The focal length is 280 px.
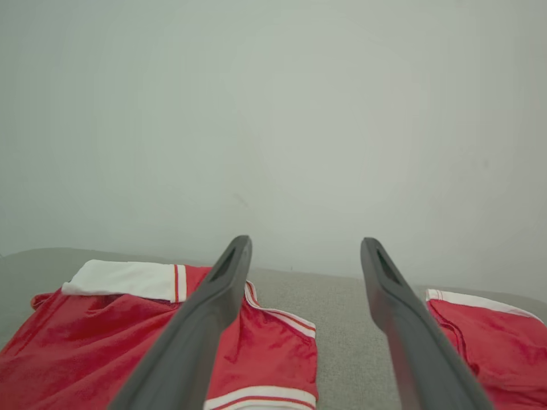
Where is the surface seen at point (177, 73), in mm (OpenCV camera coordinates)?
(-219, -301, 697)

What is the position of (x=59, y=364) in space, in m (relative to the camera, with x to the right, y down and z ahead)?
(-0.198, 0.148, 0.265)

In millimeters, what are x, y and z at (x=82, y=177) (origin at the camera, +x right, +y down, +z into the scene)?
(-527, -73, 842)

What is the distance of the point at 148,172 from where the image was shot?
0.777 meters

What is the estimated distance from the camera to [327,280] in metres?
0.468

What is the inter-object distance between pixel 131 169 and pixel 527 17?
93.1 centimetres

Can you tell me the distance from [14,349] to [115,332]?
92mm

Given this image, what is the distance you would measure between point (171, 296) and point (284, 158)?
415mm

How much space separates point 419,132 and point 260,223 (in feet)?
1.381

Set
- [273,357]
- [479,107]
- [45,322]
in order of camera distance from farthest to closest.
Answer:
1. [479,107]
2. [45,322]
3. [273,357]

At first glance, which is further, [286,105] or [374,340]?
[286,105]

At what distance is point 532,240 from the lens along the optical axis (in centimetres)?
53.7

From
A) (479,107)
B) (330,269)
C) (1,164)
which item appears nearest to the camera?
(479,107)

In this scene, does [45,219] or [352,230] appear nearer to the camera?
[352,230]

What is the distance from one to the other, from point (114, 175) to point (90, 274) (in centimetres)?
52.2

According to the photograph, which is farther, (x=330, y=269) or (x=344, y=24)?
(x=330, y=269)

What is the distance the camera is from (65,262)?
598mm

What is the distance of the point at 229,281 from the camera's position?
88 millimetres

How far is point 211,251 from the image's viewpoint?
773mm

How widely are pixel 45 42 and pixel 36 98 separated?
0.479 feet

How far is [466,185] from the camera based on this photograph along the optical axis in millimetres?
556

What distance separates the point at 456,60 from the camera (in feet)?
1.708

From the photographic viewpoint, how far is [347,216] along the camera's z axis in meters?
0.647
